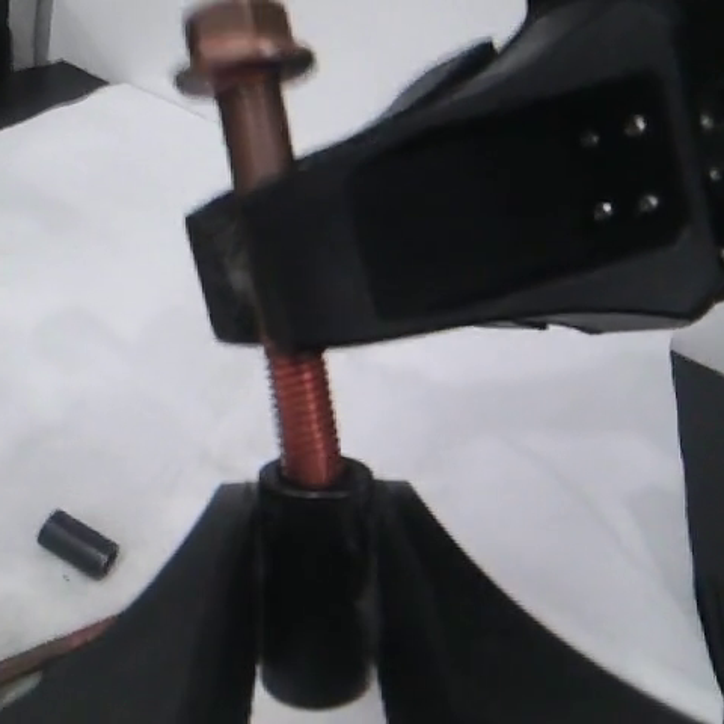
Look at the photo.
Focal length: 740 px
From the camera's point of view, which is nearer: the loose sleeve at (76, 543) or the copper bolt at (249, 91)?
the copper bolt
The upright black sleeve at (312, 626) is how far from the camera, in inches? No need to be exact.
4 inches
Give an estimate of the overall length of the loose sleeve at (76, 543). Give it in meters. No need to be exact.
0.04 meters
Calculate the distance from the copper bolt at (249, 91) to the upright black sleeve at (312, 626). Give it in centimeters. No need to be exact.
7 centimeters
